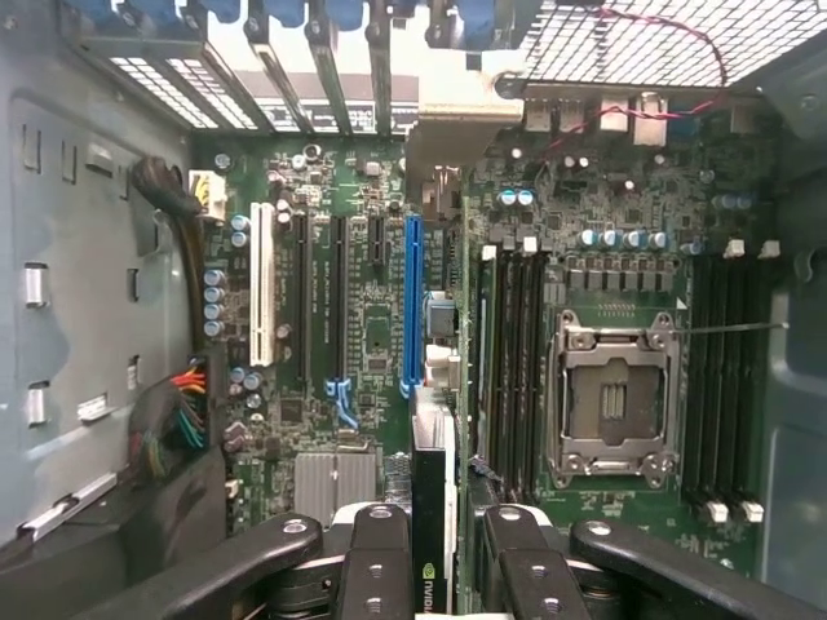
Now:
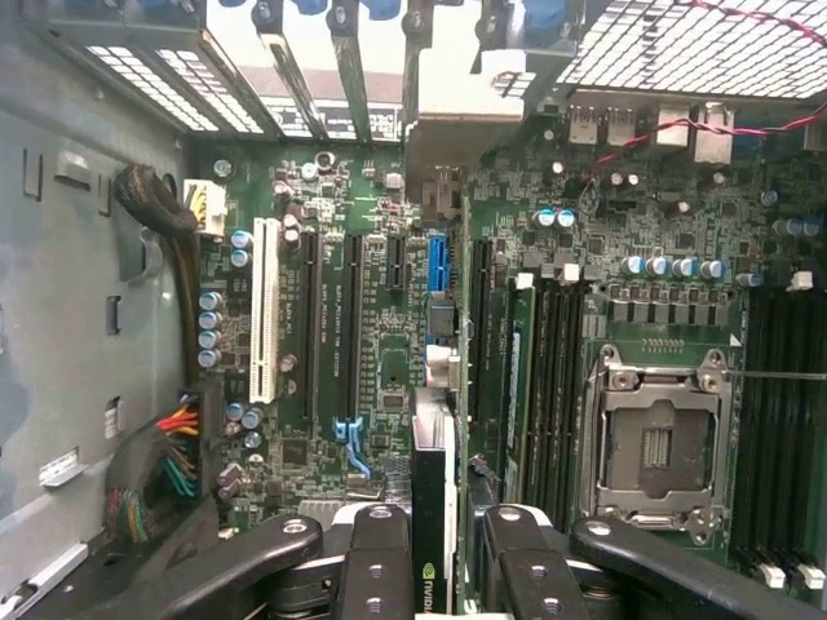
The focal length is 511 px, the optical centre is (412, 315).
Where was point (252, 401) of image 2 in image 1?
[252, 364]
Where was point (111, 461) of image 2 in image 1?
[133, 409]
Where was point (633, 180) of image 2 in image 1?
[584, 162]
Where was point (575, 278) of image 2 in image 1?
[533, 249]
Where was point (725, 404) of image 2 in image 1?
[674, 361]
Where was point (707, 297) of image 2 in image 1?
[655, 266]
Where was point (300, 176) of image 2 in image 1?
[291, 166]
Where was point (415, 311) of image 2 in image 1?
[395, 284]
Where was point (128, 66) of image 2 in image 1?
[143, 73]
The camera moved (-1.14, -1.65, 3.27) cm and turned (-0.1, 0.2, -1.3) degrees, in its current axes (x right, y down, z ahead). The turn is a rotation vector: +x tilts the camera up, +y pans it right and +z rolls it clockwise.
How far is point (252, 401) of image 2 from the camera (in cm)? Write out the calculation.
In image 1: (252, 364)
Lens distortion: small
With the camera's turn undone = (252, 364) rotated by (0.1, -0.2, 1.3) degrees = (249, 359)
Shift in y = 359 - 401 = -42 px
Pixels from centre = 359 - 315 = 44 px
Depth = (focal length * move down - pixels from centre * move ahead) / shift = (511 * (-1.65) - 44 * 3.27) / (-42) = (-843.15 - 143.88) / (-42) = -987.03 / (-42) = 23.5 cm
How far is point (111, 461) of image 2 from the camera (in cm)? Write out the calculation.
In image 1: (133, 409)
Lens distortion: small
With the camera's turn undone = (133, 409) rotated by (0.1, -0.2, 1.3) degrees = (129, 402)
Shift in y = 402 - 461 = -59 px
Pixels from centre = 402 - 315 = 87 px
Depth = (focal length * move down - pixels from centre * move ahead) / shift = (511 * (-1.65) - 87 * 3.27) / (-59) = (-843.15 - 284.49) / (-59) = -1127.64 / (-59) = 19.1 cm
